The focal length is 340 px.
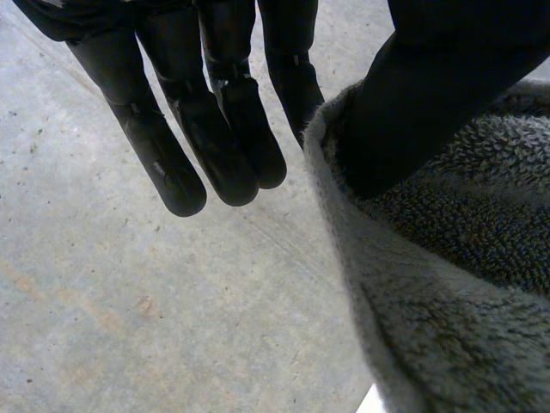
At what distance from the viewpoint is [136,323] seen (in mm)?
584

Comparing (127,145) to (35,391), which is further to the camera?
(127,145)

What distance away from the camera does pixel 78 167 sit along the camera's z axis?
0.642 m

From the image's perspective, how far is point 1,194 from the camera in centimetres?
60.8

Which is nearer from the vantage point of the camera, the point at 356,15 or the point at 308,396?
the point at 308,396

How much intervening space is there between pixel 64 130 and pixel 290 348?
1.983 ft

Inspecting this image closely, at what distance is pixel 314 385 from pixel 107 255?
0.438 m

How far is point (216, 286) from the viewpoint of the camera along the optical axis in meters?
0.620

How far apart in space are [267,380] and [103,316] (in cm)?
30.7

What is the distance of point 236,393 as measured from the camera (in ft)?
1.895

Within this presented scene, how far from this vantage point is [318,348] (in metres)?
0.619

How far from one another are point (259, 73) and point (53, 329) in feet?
2.104

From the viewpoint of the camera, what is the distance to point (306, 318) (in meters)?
0.629

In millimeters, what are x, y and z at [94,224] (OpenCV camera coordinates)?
(-333, 29, 618)

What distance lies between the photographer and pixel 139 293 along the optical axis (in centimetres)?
59.8

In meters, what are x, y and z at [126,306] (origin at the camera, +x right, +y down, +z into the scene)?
(-0.262, 0.171, 0.589)

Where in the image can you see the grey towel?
(447, 285)

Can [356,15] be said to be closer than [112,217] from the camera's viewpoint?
No
